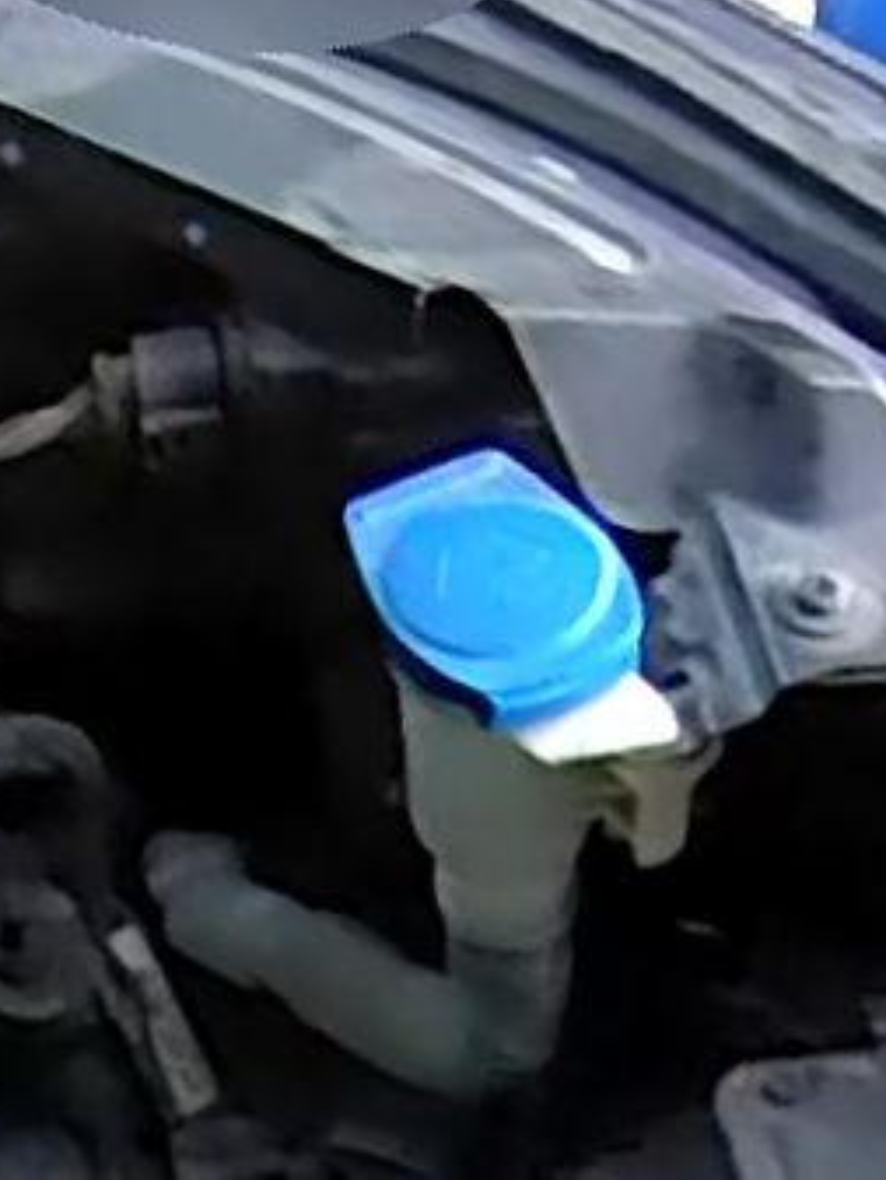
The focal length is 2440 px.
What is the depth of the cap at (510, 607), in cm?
57.4
